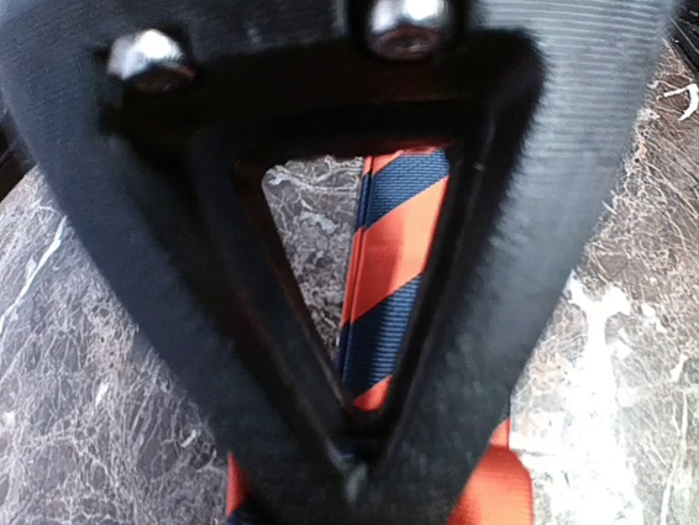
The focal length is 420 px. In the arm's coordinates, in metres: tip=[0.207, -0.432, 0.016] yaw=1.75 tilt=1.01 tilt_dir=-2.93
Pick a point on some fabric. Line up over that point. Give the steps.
Fabric: pixel (385, 304)
Going straight down, the gripper lands at: (392, 499)
Error right in the image ≈ 0.000 m
Error up in the image ≈ 0.054 m
Image right, in the arm's axes = (cos(yaw), sin(yaw)) = (cos(1.75), sin(1.75)) = (-0.178, 0.984)
Image up, in the arm's axes = (-sin(yaw), cos(yaw)) = (-0.984, -0.178)
Move = error right * image right + error up * image up = 0.000 * (-0.178, 0.984) + 0.054 * (-0.984, -0.178) = (-0.053, -0.010) m
Goal = tip + move = (0.207, -0.432) + (-0.053, -0.010) = (0.154, -0.442) m
Length of the move = sqrt((-0.053)^2 + (-0.010)^2) = 0.054 m
Lined up before the move (within 0.02 m)? 0.054 >= 0.02, so no
